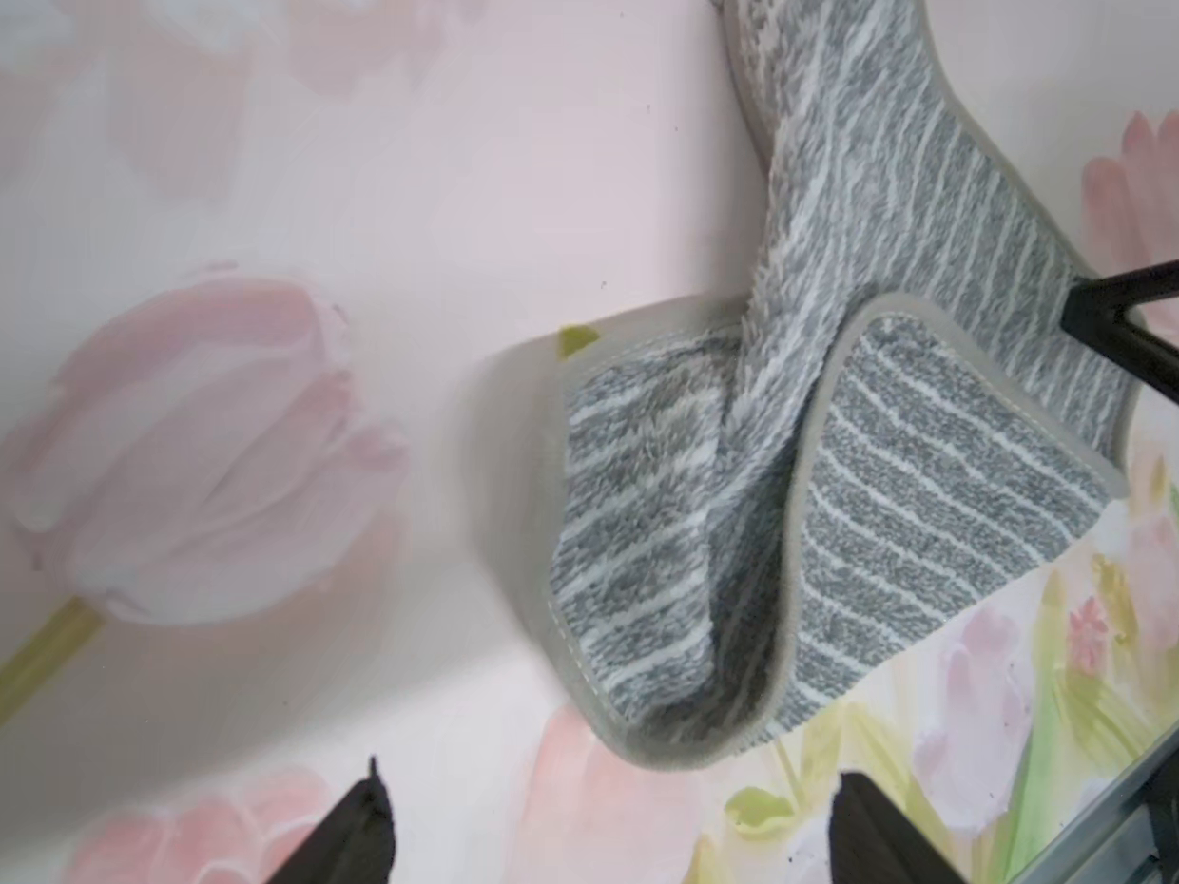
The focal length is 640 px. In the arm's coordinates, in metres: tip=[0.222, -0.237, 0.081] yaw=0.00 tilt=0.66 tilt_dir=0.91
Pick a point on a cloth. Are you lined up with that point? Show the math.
Cloth: at (836, 450)
Spot straight below the gripper: (492, 677)
Gap right in the picture ≈ 0.108 m
Gap up in the picture ≈ 0.054 m
Picture right, in the arm's axes = (cos(yaw), sin(yaw)) = (cos(0.00), sin(0.00)) = (1.000, 0.000)
Picture up, in the arm's axes = (-sin(yaw), cos(yaw)) = (0.000, 1.000)
Move = gap right · picture right + gap up · picture up = 0.108 · (1.000, 0.000) + 0.054 · (0.000, 1.000) = (0.108, 0.054) m
Goal = tip + move = (0.222, -0.237) + (0.108, 0.054) = (0.330, -0.183) m
Length of the move = √(0.108² + 0.054²) = 0.121 m
Lined up (within 0.02 m)? 0.121 ≥ 0.02, so no
